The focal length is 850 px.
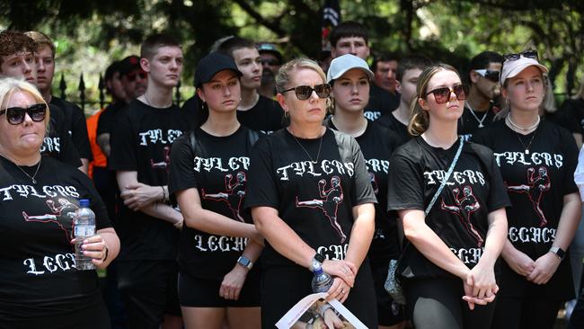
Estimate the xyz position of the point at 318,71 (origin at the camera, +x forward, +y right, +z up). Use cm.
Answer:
(497, 16, 55)

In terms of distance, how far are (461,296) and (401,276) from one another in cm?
37

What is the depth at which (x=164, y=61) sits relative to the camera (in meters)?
6.25

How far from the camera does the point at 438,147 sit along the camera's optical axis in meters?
5.10

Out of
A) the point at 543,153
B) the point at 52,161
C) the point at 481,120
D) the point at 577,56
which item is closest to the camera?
the point at 52,161

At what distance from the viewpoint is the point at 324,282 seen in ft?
14.7

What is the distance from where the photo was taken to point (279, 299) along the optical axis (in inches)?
184

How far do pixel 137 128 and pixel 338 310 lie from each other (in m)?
2.20

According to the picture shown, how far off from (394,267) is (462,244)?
17.2 inches

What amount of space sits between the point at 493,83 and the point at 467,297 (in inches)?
96.3

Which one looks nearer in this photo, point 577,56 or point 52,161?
point 52,161

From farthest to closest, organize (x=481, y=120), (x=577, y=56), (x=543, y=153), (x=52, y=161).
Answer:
(x=577, y=56), (x=481, y=120), (x=543, y=153), (x=52, y=161)

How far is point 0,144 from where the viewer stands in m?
4.55

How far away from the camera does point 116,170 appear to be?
592 cm

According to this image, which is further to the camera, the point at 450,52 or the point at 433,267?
the point at 450,52

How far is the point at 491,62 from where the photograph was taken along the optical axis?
687cm

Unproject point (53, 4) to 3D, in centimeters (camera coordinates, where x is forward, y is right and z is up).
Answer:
(789, -222, 149)

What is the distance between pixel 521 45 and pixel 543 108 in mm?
4843

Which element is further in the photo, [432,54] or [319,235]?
[432,54]

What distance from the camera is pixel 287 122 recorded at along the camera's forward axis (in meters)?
5.39

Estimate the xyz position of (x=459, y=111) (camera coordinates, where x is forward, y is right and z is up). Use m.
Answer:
(5.11, 1.01, 0.32)

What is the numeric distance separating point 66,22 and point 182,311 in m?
3.91

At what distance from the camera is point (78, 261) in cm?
440
